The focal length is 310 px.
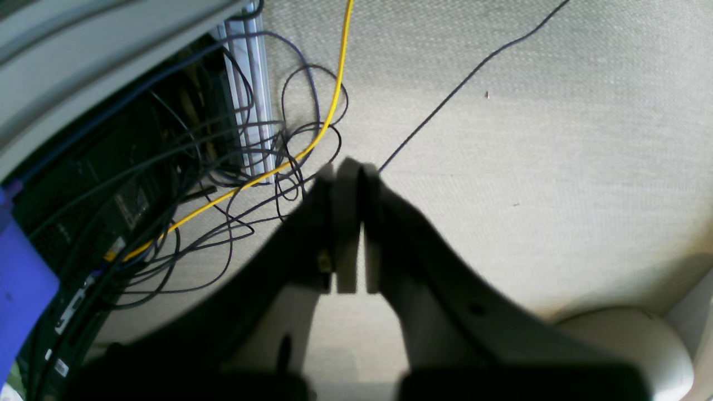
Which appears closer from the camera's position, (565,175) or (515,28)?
(515,28)

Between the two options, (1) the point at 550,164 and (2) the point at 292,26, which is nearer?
(2) the point at 292,26

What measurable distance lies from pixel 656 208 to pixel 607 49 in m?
0.467

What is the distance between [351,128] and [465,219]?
1.203 feet

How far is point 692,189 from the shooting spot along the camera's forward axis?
72.6cm

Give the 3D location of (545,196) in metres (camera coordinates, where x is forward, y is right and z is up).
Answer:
(0.721, 0.445, 0.011)

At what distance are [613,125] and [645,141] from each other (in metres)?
0.096

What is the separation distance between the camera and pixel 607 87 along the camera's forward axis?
22.87 inches

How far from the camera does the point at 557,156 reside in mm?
662

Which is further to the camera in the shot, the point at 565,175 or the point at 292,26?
the point at 565,175

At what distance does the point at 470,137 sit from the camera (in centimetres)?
63.2

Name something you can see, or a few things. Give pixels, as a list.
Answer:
- yellow cable [328, 111]

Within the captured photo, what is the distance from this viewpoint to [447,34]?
20.61 inches

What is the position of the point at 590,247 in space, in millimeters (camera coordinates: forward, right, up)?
(829, 636, -127)

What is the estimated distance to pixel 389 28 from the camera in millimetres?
515

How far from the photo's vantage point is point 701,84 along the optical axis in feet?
1.913

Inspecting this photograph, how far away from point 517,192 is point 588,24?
1.127ft

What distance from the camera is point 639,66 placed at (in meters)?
0.561
